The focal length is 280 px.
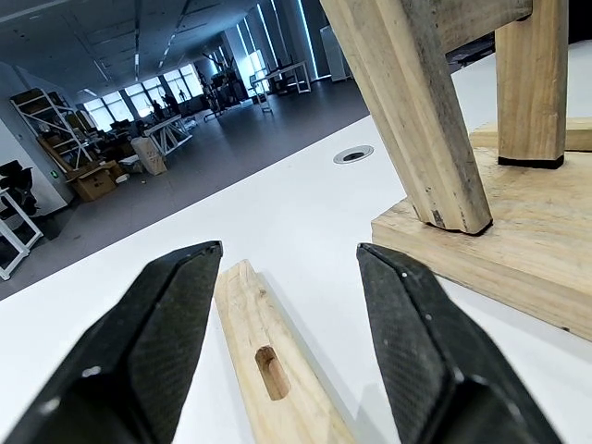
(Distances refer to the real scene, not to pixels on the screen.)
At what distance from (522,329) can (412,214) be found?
0.091 metres

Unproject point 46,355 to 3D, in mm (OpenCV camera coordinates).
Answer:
(-215, 103, 241)

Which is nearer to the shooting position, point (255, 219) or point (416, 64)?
point (416, 64)

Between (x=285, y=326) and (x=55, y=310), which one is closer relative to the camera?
(x=285, y=326)

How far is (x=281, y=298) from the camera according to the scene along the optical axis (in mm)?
207

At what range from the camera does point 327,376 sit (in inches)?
5.80

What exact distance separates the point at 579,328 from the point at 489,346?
0.359 ft

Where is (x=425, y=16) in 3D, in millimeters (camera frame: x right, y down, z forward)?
(51, -86, 110)

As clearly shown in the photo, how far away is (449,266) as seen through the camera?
0.164 meters

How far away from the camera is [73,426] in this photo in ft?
0.147

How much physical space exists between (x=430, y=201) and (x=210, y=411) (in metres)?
0.170

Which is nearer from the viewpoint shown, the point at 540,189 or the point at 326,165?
the point at 540,189

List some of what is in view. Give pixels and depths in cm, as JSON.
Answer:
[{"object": "leg", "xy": [278, 371], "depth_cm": 13.9}]

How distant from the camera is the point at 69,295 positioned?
318mm

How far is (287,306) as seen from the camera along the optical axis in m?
0.199

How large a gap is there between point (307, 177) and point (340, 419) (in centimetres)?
31.8

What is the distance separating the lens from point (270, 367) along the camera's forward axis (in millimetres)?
142

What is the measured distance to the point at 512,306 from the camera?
14.2cm
